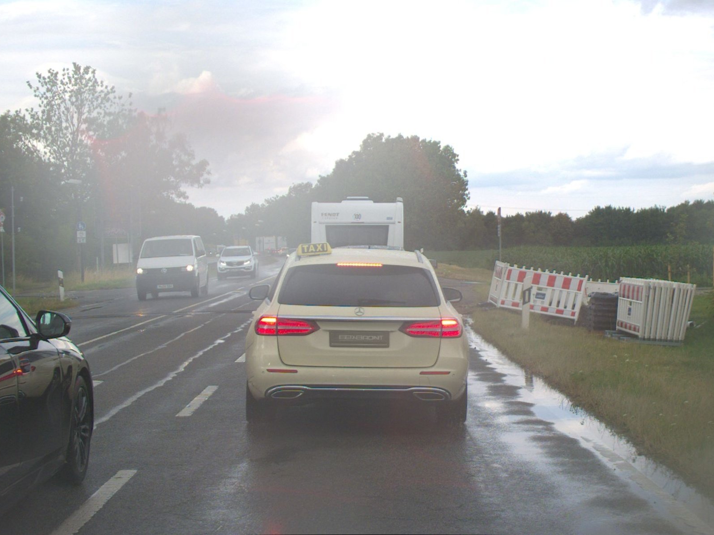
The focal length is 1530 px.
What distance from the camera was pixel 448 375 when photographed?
11702 mm

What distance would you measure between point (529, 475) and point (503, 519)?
1666 millimetres

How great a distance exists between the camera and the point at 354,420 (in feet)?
38.5

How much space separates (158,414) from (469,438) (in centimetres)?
315

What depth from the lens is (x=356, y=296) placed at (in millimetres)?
11756

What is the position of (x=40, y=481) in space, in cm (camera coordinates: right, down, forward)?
(-161, 108, 779)

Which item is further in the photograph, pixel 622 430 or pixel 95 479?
pixel 622 430

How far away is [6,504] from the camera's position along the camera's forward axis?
7.34 metres

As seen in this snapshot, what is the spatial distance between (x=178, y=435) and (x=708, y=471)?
14.0 ft

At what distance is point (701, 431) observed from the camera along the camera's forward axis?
11276 mm

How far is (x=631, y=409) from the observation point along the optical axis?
1299cm

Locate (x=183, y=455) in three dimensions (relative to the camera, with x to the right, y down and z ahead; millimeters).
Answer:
(-1255, 1350, 11055)

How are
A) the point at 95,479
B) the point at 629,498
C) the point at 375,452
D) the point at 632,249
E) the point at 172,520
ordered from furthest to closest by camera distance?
the point at 632,249, the point at 375,452, the point at 95,479, the point at 629,498, the point at 172,520

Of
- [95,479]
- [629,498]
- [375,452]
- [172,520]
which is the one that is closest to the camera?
[172,520]

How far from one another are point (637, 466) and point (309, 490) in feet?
10.3

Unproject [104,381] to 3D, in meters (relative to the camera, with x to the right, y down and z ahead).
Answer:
(-2.77, 1.24, 16.73)

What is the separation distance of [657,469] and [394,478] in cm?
208

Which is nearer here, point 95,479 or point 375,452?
point 95,479

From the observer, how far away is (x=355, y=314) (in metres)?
11.7

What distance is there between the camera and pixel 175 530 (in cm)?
813

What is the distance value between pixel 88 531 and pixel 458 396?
4.20 meters

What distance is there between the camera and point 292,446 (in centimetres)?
1165

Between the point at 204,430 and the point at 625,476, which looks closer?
the point at 625,476
